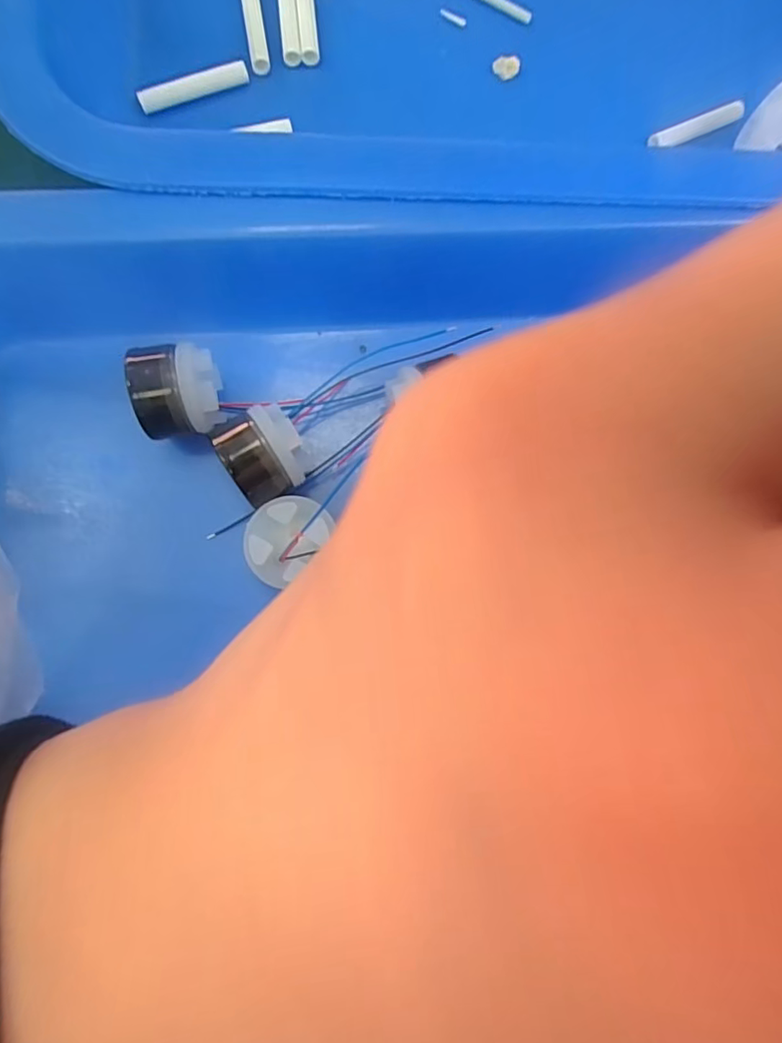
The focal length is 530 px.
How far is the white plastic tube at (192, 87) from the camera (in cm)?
14.6
